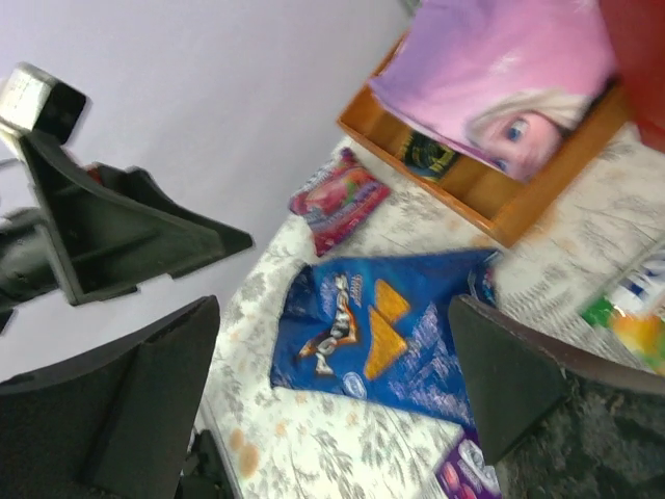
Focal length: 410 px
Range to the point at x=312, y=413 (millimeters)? About 488 mm from the camera.
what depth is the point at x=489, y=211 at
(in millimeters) I'd estimate 433 mm.
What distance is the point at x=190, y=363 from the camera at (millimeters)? Estimated at 120 mm.
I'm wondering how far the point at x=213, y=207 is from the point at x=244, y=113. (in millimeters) Approximately 159 mm.
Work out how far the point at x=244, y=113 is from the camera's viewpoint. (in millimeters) The camera is 629 mm from the point at x=244, y=113.
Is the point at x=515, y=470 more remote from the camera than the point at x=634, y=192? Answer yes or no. No
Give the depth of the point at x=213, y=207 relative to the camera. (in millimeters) That's 671 mm.
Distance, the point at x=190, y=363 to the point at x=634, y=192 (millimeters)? approx 386 mm
